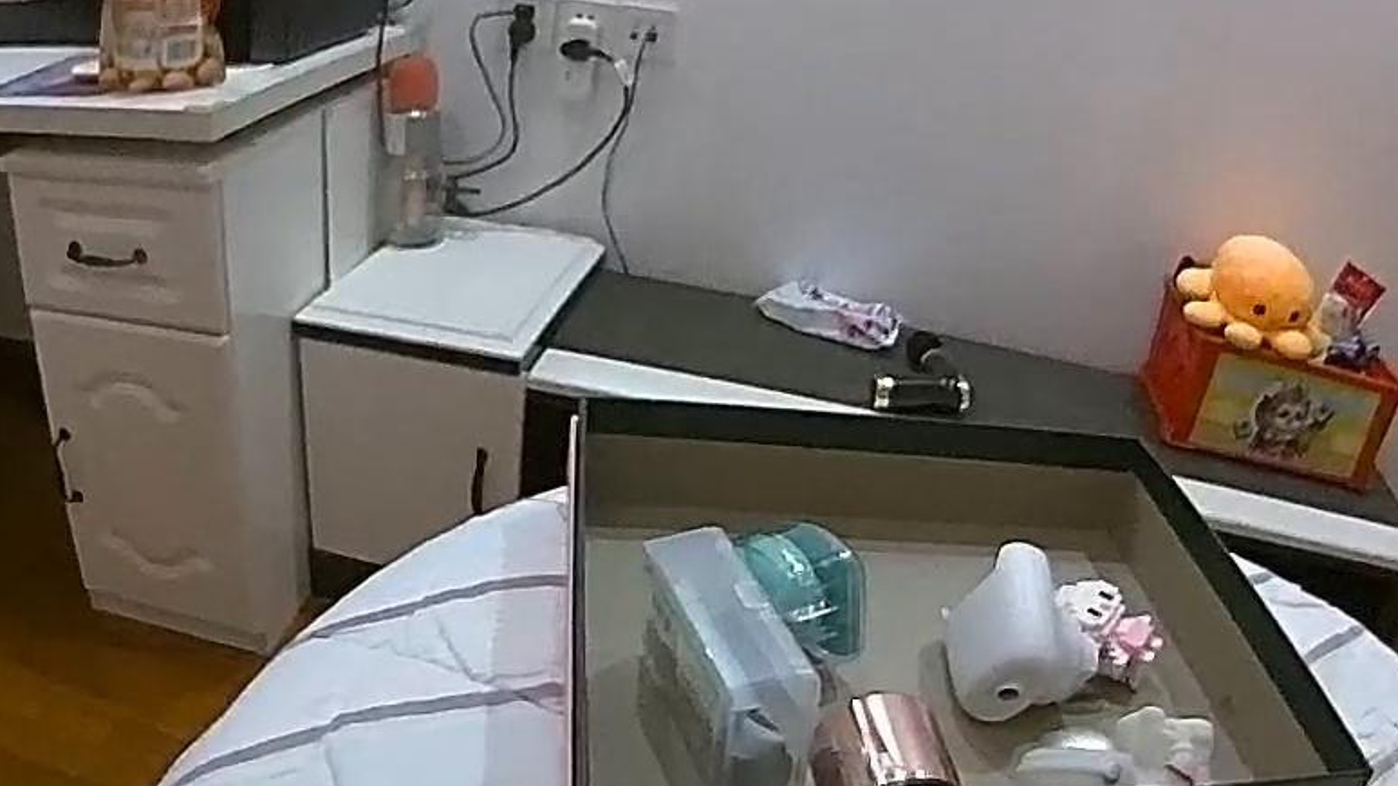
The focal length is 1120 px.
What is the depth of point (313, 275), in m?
1.366
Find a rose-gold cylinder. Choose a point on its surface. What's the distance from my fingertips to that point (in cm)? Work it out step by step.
Where the fingertips would meet: at (600, 770), depth: about 13.1 cm
Rose-gold cylinder: at (875, 745), depth: about 33.9 cm
Forward = object depth - fingertip depth = 33.9 - 13.1 = 20.8 cm
Right of the fingertips: about 8.7 cm
Down from the fingertips: about 4.9 cm
Straight-line distance = sqrt(forward^2 + right^2 + down^2) = sqrt(20.8^2 + 8.7^2 + 4.9^2) = 23.1 cm
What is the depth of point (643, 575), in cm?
47.1
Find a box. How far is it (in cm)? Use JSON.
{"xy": [923, 501], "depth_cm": 51.7}
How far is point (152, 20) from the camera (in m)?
1.056
